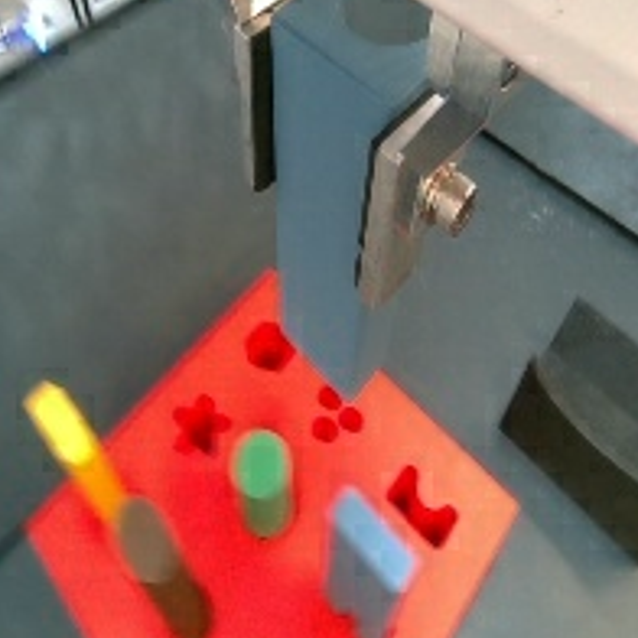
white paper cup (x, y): Not visible.
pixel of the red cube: Red cube not visible.
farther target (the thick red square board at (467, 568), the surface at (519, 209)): The surface at (519, 209).
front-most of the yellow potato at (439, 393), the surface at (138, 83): No yellow potato in this image.
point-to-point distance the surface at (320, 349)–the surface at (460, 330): 11.9 inches.
